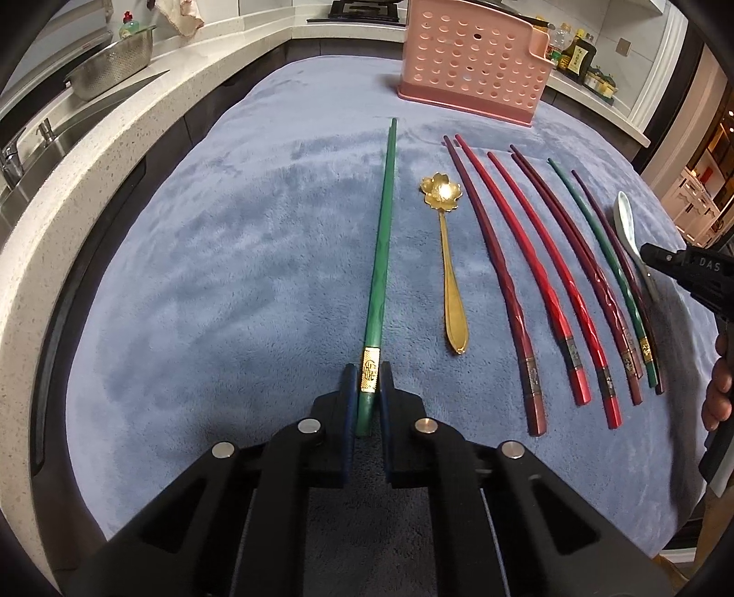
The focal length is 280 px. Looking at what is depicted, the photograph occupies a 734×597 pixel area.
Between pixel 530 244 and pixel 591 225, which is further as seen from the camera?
pixel 591 225

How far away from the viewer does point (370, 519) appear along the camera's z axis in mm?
88

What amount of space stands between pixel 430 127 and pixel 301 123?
0.403 ft

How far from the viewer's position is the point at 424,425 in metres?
0.075

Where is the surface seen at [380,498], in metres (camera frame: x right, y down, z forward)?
(0.005, 0.081, 0.094)

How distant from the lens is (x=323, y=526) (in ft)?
0.280

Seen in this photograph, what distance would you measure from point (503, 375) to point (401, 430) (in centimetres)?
7.2

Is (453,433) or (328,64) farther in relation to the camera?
(328,64)

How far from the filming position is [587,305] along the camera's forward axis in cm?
14.6

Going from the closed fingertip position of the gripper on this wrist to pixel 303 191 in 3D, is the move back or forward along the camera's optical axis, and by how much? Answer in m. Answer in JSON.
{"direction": "forward", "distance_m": 0.036}

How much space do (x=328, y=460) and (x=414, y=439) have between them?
25 millimetres

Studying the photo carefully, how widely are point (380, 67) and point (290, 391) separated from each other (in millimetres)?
487

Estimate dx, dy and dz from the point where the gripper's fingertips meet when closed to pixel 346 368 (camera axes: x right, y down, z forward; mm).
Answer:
(-9, -5, -15)

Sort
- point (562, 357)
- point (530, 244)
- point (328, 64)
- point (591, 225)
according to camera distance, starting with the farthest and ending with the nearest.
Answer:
point (328, 64), point (591, 225), point (530, 244), point (562, 357)

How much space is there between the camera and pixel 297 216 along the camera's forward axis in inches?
6.11

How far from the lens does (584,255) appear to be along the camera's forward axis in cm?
16.3

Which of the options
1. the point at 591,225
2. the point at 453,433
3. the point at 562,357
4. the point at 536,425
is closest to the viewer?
the point at 453,433

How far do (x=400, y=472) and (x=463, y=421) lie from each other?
61 millimetres

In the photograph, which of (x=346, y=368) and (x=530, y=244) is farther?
(x=530, y=244)

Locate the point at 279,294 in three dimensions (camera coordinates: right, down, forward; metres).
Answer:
(-0.042, -0.002, 0.130)

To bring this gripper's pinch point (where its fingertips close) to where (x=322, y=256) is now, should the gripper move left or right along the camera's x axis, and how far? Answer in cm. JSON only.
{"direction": "left", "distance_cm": 2.3}

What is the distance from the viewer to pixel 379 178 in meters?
0.179

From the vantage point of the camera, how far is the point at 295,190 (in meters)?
0.167

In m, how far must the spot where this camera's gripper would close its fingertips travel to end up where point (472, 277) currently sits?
0.076

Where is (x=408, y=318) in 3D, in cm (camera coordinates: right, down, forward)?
(1.9, 1.0, 13.2)

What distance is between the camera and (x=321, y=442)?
7.0 centimetres
